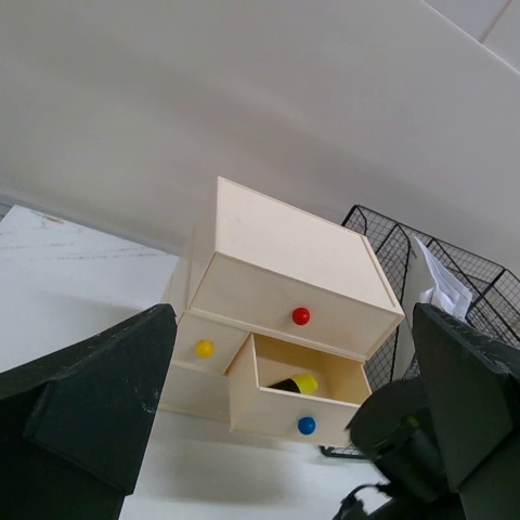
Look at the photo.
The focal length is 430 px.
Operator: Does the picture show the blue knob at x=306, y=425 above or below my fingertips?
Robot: below
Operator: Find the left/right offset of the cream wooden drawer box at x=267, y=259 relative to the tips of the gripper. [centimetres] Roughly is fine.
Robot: left: 3
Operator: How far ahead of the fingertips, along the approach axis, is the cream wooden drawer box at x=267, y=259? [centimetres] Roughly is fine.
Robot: 19
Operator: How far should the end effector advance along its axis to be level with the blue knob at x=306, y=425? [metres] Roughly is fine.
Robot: 0.07
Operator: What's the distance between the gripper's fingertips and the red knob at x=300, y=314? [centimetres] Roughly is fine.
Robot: 30
